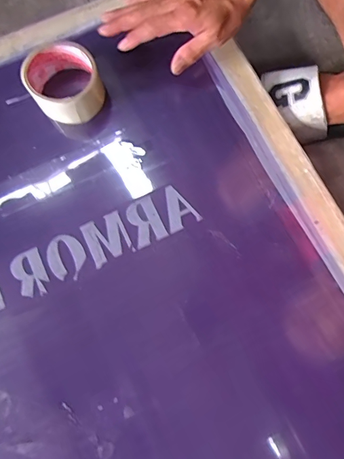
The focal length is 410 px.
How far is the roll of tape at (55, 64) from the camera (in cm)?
51.7
